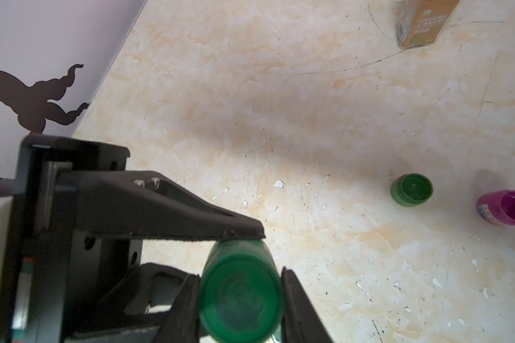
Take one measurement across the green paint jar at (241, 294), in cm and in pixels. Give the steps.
Real span ≈ 3.0 cm
Opposite edges: (200, 294), (283, 294)
Apparent span = 283 − 200 = 83 px
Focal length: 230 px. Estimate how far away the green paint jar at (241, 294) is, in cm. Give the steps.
Depth = focal length × real span ÷ apparent span = 230 × 3.0 ÷ 83 = 8.3 cm
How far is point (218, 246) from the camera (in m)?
0.100
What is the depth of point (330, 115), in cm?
33.4
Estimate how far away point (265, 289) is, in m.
0.082
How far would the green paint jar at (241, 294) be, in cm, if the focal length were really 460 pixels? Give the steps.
Depth = focal length × real span ÷ apparent span = 460 × 3.0 ÷ 83 = 16.6 cm
